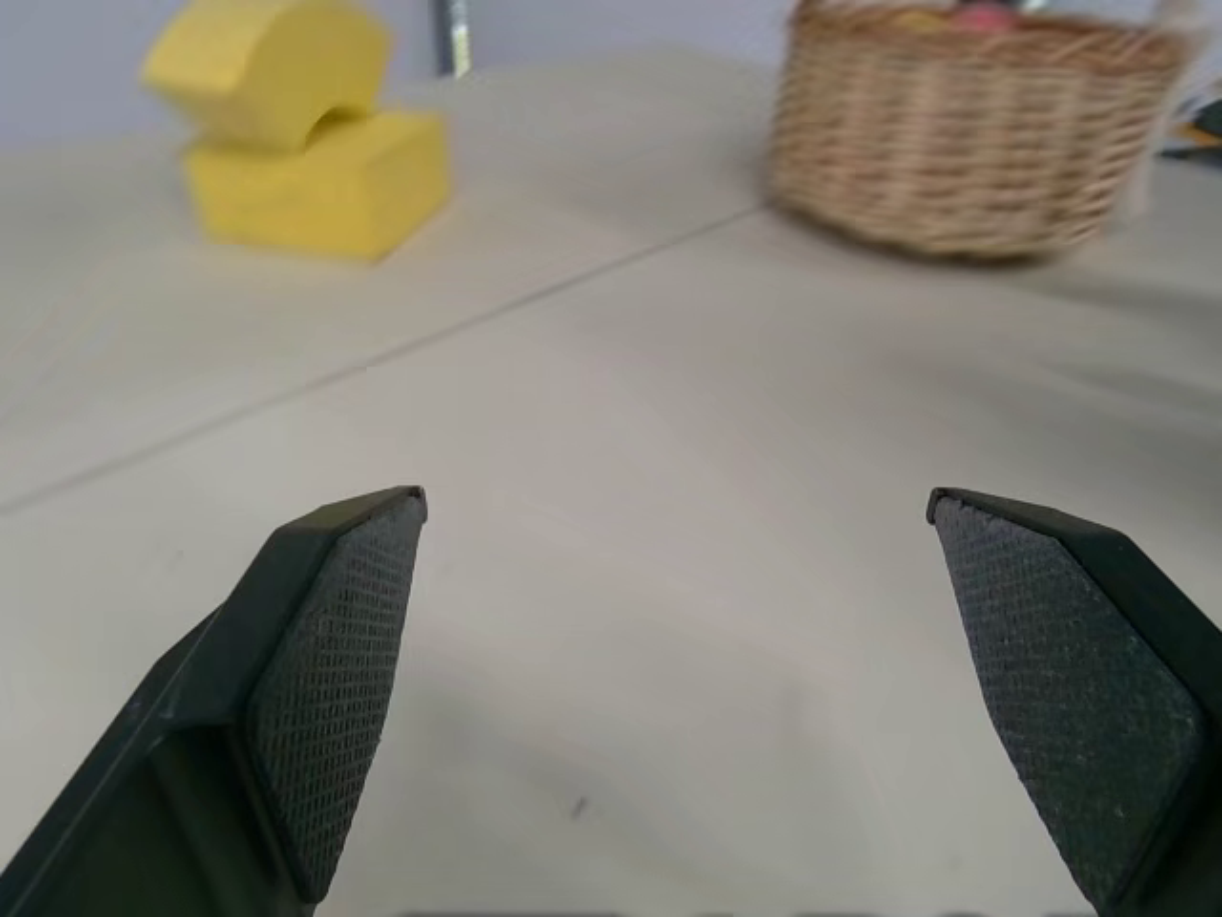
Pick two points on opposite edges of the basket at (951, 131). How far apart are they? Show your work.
Real size: about 19.6 cm
Edges: (772, 131), (1169, 131)
Apparent size = 1169 - 772 = 397 px
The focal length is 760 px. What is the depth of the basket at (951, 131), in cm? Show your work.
Depth = focal length * real size / apparent size = 760 * 19.6 / 397 = 37.5 cm
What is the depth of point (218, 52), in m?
0.34
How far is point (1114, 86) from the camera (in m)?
0.34
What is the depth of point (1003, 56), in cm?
33.1
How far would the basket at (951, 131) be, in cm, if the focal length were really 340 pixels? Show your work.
Depth = focal length * real size / apparent size = 340 * 19.6 / 397 = 16.8 cm
